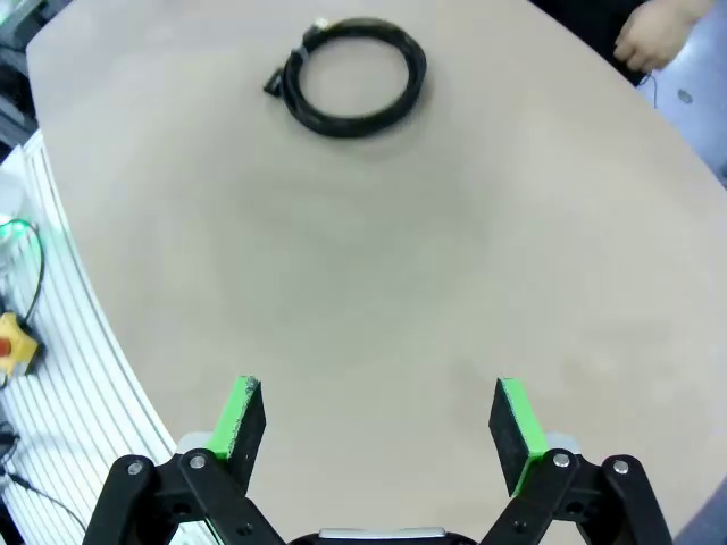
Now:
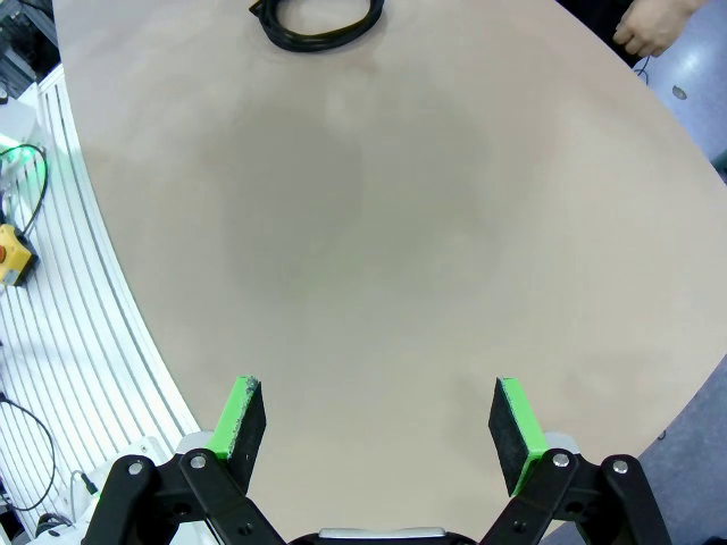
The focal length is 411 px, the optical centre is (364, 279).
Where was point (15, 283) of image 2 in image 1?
[25, 372]
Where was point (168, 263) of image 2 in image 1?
[193, 393]
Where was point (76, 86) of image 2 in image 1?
[61, 170]
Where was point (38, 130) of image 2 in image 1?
[27, 202]
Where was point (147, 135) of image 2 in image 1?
[147, 239]
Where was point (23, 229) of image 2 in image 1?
[25, 315]
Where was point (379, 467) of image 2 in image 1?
out of view
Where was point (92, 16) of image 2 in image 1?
[70, 80]
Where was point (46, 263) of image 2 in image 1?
[53, 350]
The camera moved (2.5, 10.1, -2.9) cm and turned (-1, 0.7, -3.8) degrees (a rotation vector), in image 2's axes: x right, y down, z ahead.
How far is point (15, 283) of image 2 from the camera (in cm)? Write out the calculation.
Same point in image 1: (25, 372)
Lens distortion: too large to triangulate
Depth ≈ 53.6 cm
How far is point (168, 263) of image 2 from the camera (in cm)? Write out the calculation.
Same point in image 1: (193, 393)
Lens distortion: too large to triangulate
Depth ≈ 36.5 cm
